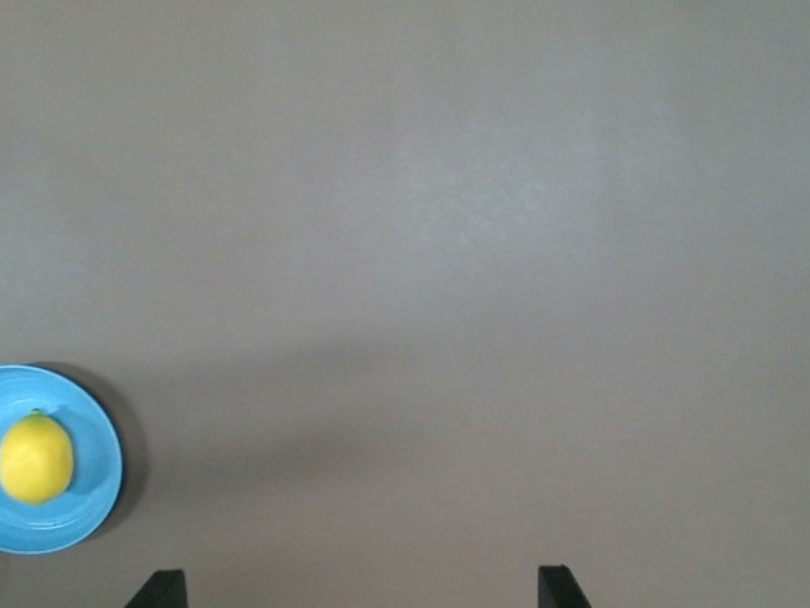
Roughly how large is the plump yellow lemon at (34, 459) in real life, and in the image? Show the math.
Actual span ≈ 7.4 cm
Opposite edges: (7, 433), (64, 489)
Span in pixels = √((64 - 7)² + (489 - 433)²) = 80 px
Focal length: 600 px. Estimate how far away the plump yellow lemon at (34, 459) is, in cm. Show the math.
Distance from the camera = focal length × actual span / span in pixels = 600 × 7.4 / 80 = 55.5 cm
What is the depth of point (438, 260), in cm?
59.7
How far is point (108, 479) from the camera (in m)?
0.60
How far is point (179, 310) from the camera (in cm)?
59.9
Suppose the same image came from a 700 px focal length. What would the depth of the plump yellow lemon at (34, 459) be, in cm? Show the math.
Distance from the camera = focal length × actual span / span in pixels = 700 × 7.4 / 80 = 64.8 cm
